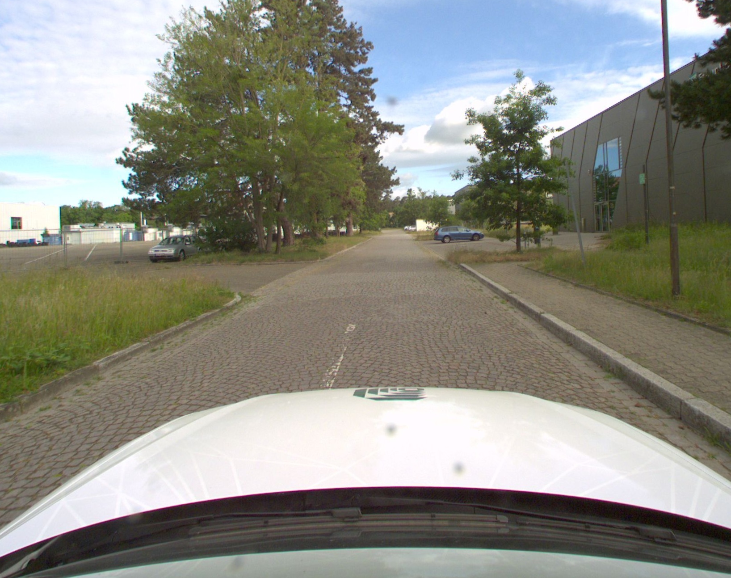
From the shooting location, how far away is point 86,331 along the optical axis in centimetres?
637

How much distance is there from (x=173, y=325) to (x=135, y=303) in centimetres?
72

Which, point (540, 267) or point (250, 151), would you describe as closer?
point (540, 267)

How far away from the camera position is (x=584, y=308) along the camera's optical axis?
7084 mm

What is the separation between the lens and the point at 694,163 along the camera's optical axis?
2349 centimetres

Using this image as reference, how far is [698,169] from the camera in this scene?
23.2 meters

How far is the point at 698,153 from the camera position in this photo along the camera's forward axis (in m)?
23.1

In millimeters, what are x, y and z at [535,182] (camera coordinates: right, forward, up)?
(6422, 15706, 3943)

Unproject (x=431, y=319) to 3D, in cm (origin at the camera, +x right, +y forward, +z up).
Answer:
(110, 731, -48)

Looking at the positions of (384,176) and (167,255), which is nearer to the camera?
(167,255)

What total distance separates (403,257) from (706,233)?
1355 centimetres

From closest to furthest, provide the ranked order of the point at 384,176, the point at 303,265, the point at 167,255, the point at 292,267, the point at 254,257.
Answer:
1. the point at 292,267
2. the point at 303,265
3. the point at 254,257
4. the point at 167,255
5. the point at 384,176

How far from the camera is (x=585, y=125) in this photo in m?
36.5

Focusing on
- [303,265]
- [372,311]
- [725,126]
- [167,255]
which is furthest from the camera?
[167,255]

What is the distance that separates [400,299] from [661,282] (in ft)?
15.6

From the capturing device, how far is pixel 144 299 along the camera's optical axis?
8113mm

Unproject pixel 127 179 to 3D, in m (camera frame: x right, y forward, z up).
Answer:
(-14.92, 27.15, 6.84)

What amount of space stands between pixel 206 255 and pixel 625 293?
20724 mm

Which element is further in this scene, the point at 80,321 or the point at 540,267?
the point at 540,267

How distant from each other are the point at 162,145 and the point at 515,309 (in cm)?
2641

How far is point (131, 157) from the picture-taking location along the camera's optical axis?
2690 centimetres

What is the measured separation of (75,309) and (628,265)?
998cm

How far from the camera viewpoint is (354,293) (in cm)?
1022
